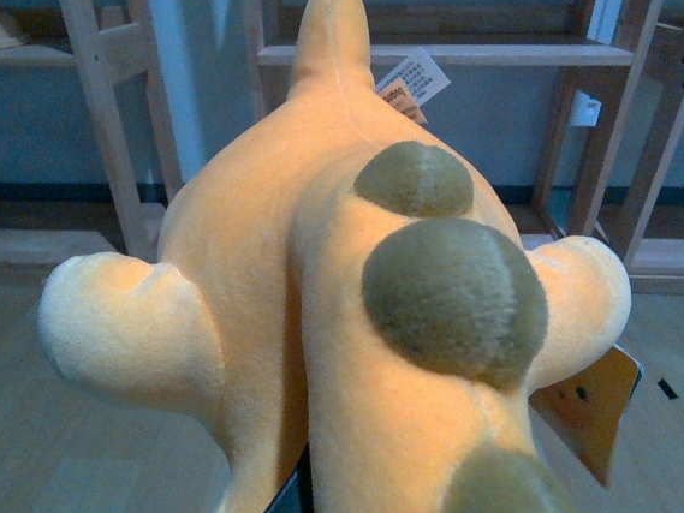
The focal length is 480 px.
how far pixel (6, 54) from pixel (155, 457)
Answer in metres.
0.759 metres
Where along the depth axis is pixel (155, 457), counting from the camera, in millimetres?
711 millimetres
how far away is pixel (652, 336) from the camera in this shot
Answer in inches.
34.8 inches
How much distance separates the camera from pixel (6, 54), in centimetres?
85.9 centimetres
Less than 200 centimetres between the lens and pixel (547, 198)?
yes
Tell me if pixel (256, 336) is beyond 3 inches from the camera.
yes
